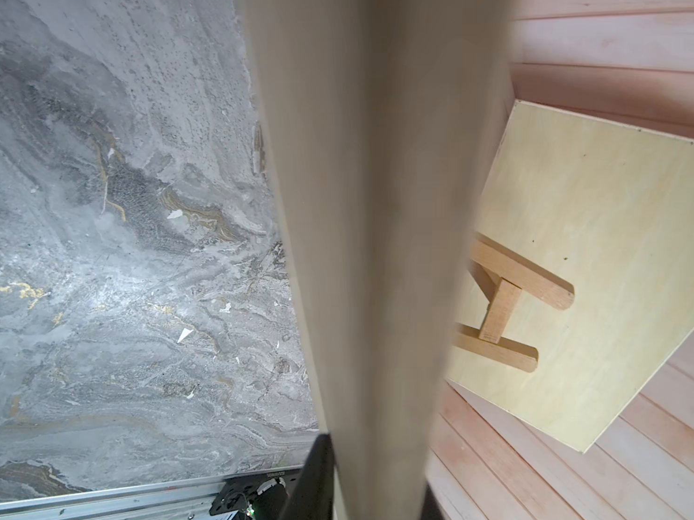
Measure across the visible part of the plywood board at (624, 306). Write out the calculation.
True size ~ 41.4 cm
Edge pixels: (594, 440), (664, 134)
Apparent size = sqrt((664 - 594)**2 + (440 - 134)**2) = 314 px
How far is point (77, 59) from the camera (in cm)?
20.3
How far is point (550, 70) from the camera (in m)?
0.424
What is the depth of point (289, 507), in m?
0.066
